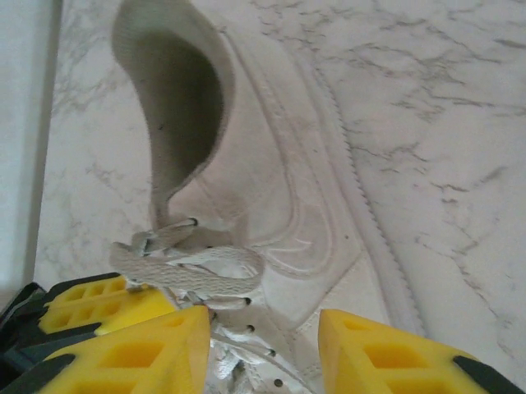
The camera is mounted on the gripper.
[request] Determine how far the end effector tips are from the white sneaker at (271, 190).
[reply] Something like 2.3in.
